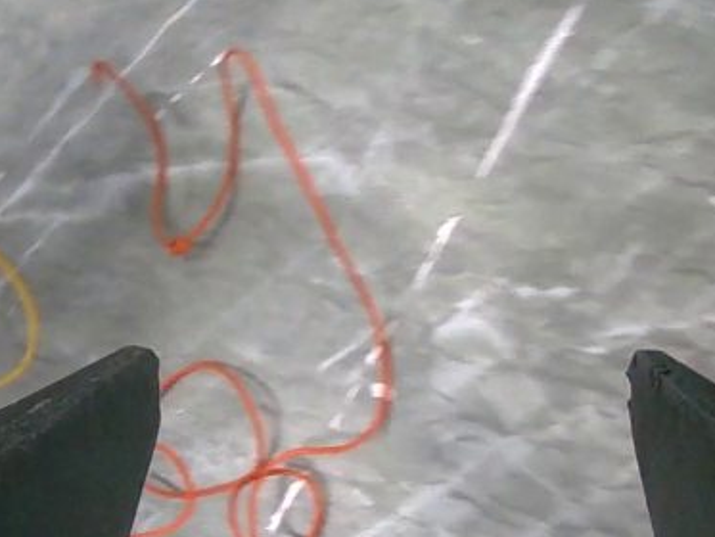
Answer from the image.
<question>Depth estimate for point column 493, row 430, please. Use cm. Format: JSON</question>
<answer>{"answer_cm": 26.2}</answer>
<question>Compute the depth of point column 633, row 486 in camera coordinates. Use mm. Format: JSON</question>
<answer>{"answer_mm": 249}</answer>
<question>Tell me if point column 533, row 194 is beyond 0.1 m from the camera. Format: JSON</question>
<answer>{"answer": true}</answer>
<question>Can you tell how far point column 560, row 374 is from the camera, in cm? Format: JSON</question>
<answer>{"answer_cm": 25.7}</answer>
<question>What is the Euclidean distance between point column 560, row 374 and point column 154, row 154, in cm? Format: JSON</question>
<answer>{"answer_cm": 16.0}</answer>
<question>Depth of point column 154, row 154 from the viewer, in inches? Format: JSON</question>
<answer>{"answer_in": 11.8}</answer>
